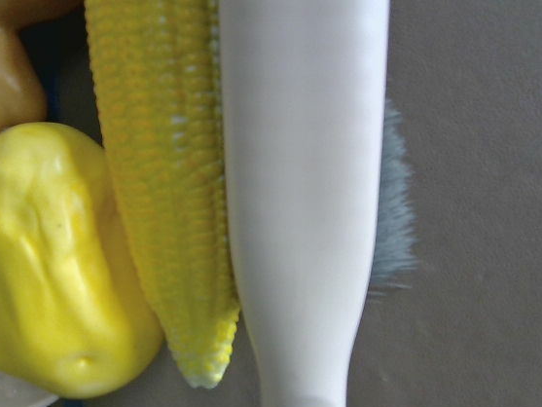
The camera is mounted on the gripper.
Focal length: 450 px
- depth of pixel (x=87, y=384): 134 mm
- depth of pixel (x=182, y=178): 105 mm
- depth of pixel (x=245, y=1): 83 mm
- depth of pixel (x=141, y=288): 134 mm
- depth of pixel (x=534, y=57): 151 mm
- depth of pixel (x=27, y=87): 151 mm
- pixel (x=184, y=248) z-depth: 110 mm
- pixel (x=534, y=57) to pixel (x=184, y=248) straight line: 129 mm
